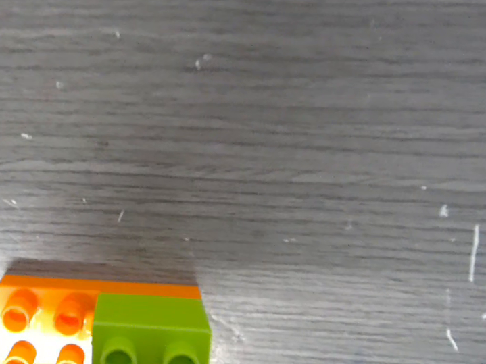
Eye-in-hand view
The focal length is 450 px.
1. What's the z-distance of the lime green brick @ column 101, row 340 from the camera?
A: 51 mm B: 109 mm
B: 109 mm
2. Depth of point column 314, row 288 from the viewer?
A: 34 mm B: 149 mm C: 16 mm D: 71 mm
B: 149 mm
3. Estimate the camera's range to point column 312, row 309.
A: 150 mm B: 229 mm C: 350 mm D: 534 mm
A: 150 mm
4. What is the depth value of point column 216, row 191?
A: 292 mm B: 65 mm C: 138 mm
C: 138 mm
